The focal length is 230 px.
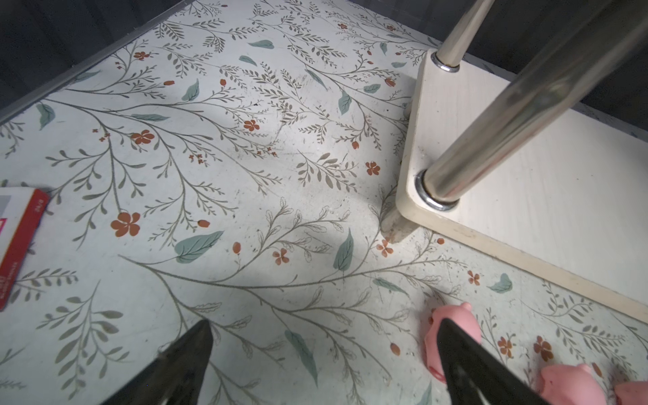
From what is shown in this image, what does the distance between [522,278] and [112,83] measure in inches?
16.47

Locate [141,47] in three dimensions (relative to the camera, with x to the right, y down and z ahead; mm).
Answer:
(-195, -153, 242)

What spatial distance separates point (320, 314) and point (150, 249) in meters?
0.12

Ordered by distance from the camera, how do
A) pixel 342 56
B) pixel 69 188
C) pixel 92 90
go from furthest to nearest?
pixel 342 56
pixel 92 90
pixel 69 188

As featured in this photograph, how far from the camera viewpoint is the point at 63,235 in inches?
5.87

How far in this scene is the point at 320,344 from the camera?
0.498ft

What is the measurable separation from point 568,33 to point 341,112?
0.663 feet

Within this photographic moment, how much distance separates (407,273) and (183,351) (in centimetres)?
16.1

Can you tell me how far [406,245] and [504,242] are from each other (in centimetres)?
7.2

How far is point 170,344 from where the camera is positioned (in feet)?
0.44

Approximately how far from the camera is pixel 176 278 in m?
0.15

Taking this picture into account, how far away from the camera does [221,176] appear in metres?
0.19

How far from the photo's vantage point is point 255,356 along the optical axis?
5.58 inches

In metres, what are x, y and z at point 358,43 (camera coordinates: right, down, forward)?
(0.051, -0.224, 0.344)

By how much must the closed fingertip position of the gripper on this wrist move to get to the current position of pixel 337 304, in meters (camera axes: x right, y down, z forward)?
(0.010, 0.019, 0.072)

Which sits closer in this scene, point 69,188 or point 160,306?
point 160,306

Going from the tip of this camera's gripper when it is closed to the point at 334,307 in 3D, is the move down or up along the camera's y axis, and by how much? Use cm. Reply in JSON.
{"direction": "down", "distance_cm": 2.0}

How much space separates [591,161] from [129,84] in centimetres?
43.3

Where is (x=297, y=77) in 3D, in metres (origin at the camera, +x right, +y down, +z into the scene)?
(-0.033, -0.140, 0.275)

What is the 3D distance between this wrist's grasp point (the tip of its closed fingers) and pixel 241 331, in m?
0.08

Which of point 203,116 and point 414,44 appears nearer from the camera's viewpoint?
point 203,116

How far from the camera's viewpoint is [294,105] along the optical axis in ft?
0.83

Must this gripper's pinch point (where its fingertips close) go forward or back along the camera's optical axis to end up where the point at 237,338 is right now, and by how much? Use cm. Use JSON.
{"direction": "forward", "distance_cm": 5.0}

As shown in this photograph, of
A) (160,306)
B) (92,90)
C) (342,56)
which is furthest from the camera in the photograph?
(342,56)

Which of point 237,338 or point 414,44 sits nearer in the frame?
point 237,338

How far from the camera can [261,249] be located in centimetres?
17.2

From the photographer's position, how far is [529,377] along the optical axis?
0.559 ft
